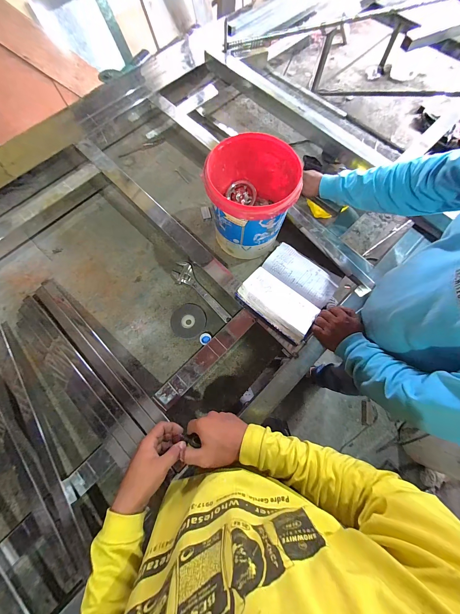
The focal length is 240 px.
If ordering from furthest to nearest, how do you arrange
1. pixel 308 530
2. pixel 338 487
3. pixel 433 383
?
pixel 433 383
pixel 338 487
pixel 308 530

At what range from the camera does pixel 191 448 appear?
0.400 m

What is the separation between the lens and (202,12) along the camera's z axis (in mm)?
1635

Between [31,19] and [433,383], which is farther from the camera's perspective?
[31,19]

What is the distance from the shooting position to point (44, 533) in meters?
0.532

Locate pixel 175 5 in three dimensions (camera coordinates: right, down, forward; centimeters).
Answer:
(-39.6, -217.6, 170.0)

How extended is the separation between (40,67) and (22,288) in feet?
4.763

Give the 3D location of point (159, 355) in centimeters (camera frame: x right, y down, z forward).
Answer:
(-19.6, 13.6, 65.4)

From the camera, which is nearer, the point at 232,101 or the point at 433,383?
the point at 433,383

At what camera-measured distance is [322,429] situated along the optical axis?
1310 mm

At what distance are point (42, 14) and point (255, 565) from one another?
226.3cm

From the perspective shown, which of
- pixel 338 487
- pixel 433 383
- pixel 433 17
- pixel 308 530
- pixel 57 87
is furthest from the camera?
pixel 57 87

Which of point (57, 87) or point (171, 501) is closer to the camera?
point (171, 501)

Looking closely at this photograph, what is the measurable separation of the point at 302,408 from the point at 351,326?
936mm

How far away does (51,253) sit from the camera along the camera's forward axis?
0.736 m

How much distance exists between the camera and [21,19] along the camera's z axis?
1.175 metres

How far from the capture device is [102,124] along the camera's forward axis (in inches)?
31.28

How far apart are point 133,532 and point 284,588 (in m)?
0.283

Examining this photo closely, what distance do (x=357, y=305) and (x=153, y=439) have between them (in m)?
0.595

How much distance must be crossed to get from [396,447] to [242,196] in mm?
1490

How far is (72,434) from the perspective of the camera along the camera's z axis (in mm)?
600

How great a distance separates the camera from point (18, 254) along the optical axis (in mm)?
725

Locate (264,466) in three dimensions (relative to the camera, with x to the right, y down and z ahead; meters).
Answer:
(0.054, 0.251, 0.370)
